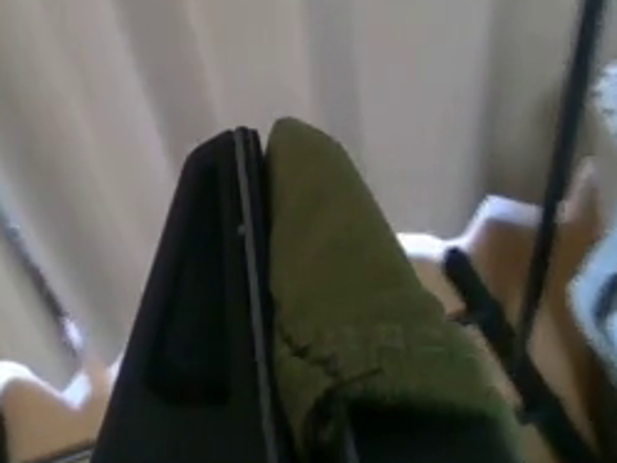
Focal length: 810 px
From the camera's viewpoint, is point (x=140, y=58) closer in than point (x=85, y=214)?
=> Yes
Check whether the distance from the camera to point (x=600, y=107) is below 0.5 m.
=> No
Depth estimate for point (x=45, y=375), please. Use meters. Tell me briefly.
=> The depth of point (x=45, y=375) is 1.180 m.
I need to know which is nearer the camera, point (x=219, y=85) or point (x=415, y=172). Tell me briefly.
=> Between point (x=219, y=85) and point (x=415, y=172), the one that comes first in depth is point (x=219, y=85).
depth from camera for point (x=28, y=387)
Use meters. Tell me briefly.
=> From where the picture was taken, point (x=28, y=387) is about 1.212 m away.
